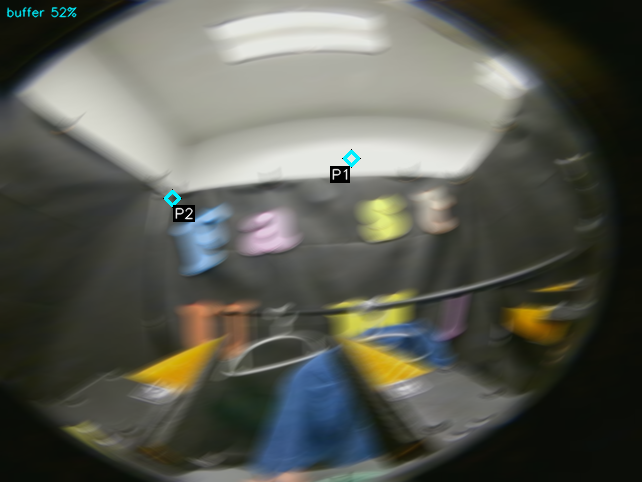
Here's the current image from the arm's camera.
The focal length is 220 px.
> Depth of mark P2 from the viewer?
Approx. 933 mm.
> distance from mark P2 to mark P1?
Approx. 1493 mm.
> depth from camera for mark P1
Approx. 1772 mm.
